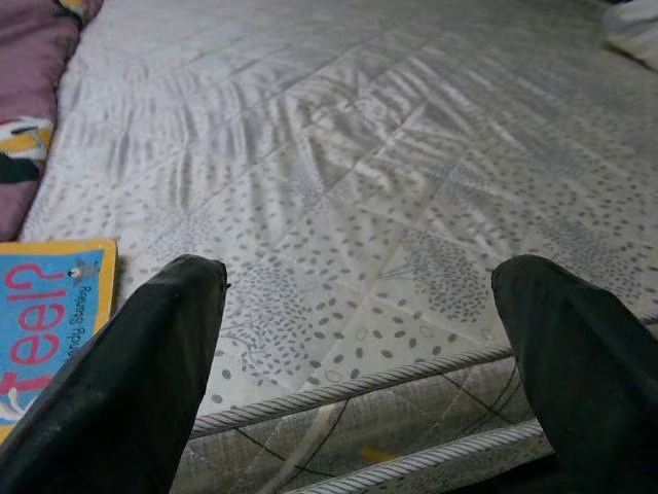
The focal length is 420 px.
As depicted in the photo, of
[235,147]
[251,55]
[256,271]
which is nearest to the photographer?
[256,271]

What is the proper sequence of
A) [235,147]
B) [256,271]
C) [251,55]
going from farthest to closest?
[251,55] → [235,147] → [256,271]

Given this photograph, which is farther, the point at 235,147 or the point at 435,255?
the point at 235,147

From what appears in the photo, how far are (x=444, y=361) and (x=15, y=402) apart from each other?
278 mm

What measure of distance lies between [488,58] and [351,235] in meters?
0.570

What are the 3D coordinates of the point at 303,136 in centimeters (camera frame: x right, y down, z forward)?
(-3.2, -13.5, 52.6)

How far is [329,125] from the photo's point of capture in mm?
551

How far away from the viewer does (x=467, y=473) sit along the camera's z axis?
1.201 ft

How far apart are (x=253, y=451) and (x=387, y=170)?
32.3 cm

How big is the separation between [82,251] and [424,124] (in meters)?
0.431

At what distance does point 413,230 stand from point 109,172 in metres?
0.330

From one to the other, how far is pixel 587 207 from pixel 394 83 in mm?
348

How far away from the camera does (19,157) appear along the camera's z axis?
0.438m

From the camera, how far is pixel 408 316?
12.93 inches

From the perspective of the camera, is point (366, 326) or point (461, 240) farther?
point (461, 240)

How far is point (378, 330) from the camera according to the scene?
318 mm

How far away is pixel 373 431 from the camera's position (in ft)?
0.931

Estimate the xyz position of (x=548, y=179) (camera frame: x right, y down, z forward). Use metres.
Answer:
(0.250, -0.074, 0.478)

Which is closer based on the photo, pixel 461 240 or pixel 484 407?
pixel 484 407

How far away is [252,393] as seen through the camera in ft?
0.914

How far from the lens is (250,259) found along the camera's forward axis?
0.366 m

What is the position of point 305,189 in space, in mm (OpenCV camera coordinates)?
(-25, -57, 444)

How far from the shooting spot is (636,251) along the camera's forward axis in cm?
39.6
